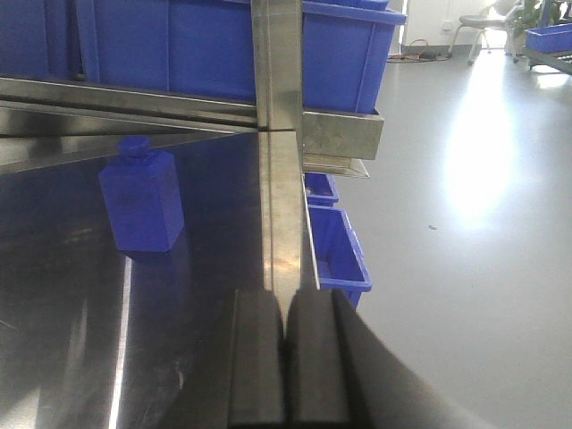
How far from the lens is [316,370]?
0.273ft

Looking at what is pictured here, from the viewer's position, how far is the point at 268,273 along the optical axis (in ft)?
1.061

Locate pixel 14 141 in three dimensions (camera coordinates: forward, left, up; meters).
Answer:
(0.587, 0.363, 0.079)

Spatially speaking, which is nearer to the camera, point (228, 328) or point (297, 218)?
point (228, 328)

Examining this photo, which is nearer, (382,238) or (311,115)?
(311,115)

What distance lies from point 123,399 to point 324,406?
190 mm

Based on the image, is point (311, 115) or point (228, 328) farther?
point (311, 115)

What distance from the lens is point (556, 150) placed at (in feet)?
8.059

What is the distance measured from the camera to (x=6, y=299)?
302 mm

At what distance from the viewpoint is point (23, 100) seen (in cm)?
60.5

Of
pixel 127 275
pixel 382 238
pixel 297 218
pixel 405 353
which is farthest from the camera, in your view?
pixel 382 238

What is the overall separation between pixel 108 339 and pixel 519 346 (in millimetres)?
1307

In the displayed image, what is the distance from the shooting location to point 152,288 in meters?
0.311

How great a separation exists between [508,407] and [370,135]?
0.856 metres

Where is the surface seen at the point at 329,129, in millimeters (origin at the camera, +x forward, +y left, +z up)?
(662, -61, 109)

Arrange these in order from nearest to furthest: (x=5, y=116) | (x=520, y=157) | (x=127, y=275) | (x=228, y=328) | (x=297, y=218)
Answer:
1. (x=228, y=328)
2. (x=127, y=275)
3. (x=297, y=218)
4. (x=5, y=116)
5. (x=520, y=157)

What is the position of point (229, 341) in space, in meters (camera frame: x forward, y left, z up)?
(0.090, 0.012, -0.028)

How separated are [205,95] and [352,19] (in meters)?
0.236

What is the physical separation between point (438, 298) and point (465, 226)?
1.611ft

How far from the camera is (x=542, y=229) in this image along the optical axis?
5.887ft

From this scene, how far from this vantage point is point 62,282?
31.7cm

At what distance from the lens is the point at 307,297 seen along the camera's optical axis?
10.4cm

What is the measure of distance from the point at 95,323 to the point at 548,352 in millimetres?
1333
